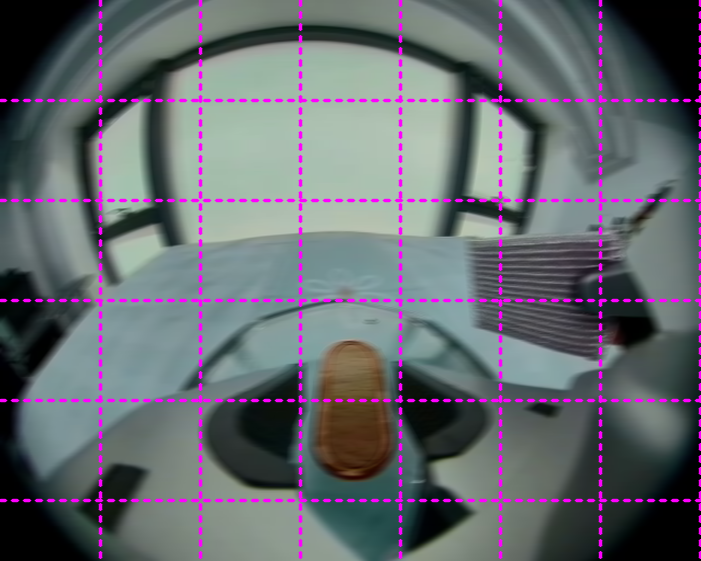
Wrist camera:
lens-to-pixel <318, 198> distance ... 0.79 meters
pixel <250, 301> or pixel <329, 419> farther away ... pixel <250, 301>
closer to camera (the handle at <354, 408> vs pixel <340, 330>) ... the handle at <354, 408>
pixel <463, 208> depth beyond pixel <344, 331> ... 0.65 meters
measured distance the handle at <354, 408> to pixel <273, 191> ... 0.93 meters
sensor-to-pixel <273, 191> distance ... 0.73 meters
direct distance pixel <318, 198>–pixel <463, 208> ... 0.87 meters
